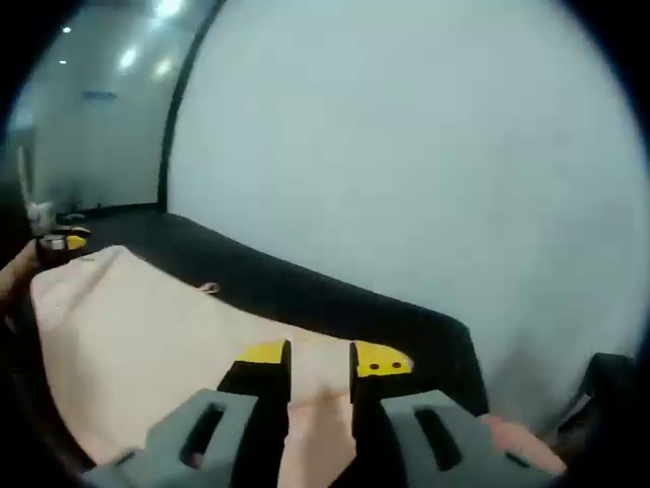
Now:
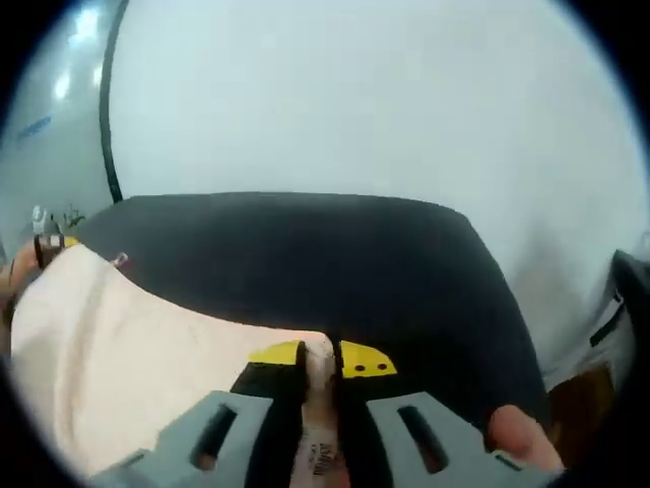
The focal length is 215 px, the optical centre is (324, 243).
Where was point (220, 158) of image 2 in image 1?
[290, 232]
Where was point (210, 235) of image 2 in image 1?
[290, 306]
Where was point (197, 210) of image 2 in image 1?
[267, 274]
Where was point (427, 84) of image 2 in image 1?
[463, 228]
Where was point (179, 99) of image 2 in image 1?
[263, 160]
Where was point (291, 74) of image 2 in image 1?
[370, 191]
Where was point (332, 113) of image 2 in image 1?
[392, 234]
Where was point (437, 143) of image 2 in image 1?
[457, 273]
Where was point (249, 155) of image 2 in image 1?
[316, 240]
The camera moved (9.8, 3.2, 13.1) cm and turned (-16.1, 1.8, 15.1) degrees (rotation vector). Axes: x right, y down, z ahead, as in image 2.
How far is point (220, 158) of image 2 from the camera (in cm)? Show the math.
Match in image 1: (290, 232)
Lens distortion: too large to triangulate
Estimated depth ≈ 41.8 cm
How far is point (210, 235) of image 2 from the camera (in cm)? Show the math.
Match in image 1: (290, 306)
Lens distortion: too large to triangulate
Estimated depth ≈ 25.7 cm
